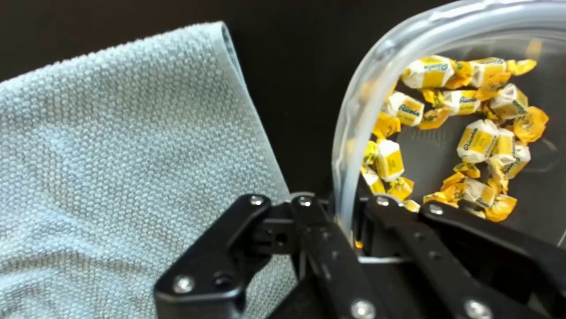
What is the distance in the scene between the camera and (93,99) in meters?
0.21

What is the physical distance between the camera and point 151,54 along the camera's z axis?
0.640 ft

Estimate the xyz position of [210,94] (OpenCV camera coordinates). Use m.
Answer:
(-0.047, -0.042, 0.205)

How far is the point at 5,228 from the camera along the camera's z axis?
0.790 feet

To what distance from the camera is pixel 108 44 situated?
0.20 meters

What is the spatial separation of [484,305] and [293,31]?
17.2 cm

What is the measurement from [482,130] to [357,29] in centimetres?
9.9

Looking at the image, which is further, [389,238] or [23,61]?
[23,61]

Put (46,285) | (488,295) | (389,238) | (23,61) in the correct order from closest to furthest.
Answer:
(488,295) → (389,238) → (23,61) → (46,285)

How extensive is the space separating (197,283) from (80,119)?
0.590ft

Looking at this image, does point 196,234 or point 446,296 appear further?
point 196,234

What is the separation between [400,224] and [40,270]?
11.13 inches

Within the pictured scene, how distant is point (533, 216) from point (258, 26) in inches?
9.15

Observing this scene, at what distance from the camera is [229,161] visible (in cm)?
22.4

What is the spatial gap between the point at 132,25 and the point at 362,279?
197mm

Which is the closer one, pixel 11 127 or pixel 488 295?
pixel 488 295

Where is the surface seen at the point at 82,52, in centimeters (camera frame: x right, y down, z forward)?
(-12.6, -6.7, 20.2)

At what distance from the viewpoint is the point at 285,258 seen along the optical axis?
0.12 metres

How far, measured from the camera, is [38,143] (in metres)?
0.22

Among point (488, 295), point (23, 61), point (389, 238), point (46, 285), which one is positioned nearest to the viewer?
point (488, 295)

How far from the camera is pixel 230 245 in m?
0.10

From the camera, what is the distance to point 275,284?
11.6 cm

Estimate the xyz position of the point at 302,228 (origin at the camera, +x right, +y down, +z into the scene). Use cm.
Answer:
(0.6, 2.4, 11.2)
